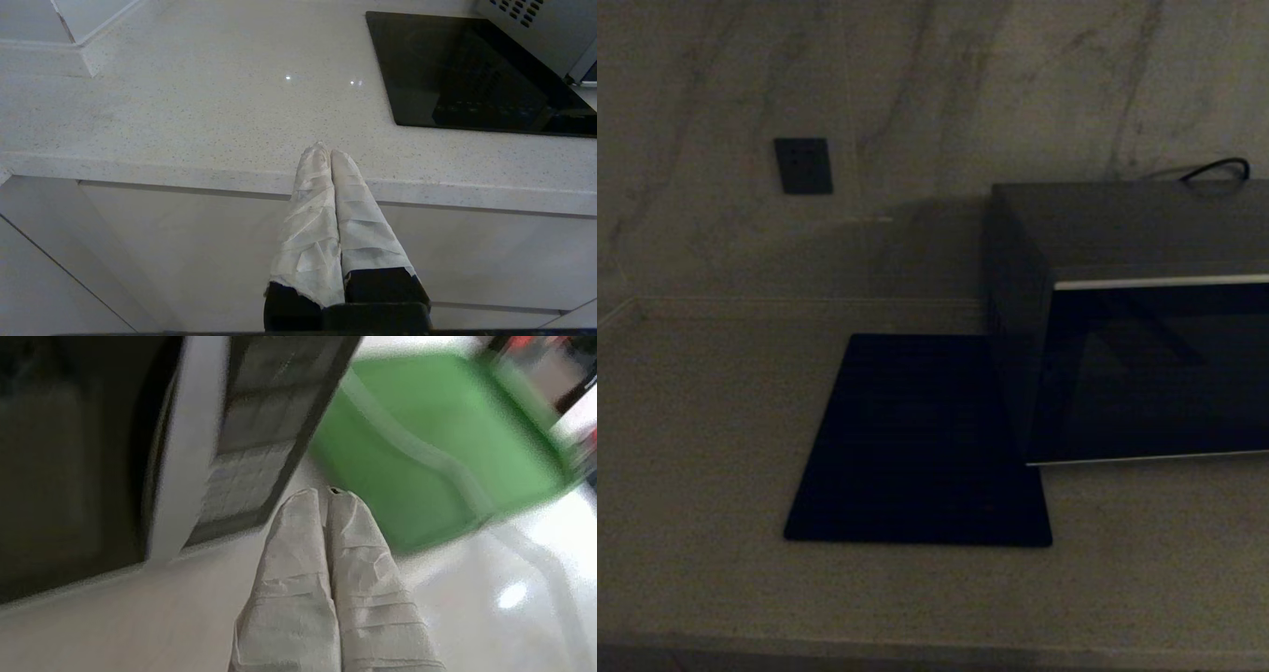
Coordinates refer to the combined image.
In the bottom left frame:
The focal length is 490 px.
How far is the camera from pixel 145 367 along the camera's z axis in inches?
8.72

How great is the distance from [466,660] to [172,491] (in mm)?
357

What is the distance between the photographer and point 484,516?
59.4cm

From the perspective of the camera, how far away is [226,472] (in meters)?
0.325

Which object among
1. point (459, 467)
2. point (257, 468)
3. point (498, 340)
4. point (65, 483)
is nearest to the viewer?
point (65, 483)

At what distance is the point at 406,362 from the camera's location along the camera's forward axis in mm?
711

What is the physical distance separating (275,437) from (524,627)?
38.0 cm

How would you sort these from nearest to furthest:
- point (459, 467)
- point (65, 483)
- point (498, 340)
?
point (65, 483)
point (459, 467)
point (498, 340)

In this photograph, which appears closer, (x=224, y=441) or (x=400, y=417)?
(x=224, y=441)

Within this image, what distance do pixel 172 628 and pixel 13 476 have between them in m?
0.200

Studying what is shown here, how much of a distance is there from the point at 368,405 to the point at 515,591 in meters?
0.288

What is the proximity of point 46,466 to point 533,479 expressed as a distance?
2.009ft

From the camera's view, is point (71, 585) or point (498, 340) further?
point (498, 340)

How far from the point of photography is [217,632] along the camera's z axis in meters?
0.409

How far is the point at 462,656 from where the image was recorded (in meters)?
0.487

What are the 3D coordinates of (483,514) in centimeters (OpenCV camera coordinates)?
(22.2, 1.3, 59.7)

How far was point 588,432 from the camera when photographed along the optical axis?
1073 millimetres

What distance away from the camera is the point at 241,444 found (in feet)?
1.017

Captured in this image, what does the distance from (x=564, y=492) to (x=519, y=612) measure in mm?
220

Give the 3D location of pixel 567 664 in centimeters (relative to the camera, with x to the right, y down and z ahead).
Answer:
(28.9, 17.4, 52.3)

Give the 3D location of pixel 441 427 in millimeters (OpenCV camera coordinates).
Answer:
(189, -101, 662)

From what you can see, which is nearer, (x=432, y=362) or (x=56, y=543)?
(x=56, y=543)

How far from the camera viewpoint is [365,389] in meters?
0.655
